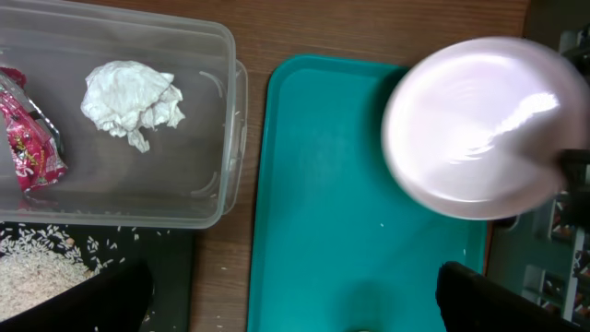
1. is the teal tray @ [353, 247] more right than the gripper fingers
Yes.
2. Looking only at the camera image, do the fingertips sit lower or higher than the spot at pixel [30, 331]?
Higher.
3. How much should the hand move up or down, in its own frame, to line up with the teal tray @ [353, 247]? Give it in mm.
192 millimeters down.
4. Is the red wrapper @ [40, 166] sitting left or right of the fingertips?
Left.
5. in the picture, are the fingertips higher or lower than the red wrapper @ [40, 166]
Lower.
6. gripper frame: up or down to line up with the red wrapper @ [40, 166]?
Down.
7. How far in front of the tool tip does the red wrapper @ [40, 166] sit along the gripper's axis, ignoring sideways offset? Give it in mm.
205 millimeters.
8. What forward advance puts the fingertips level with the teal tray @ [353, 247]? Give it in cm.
23.1 centimeters.
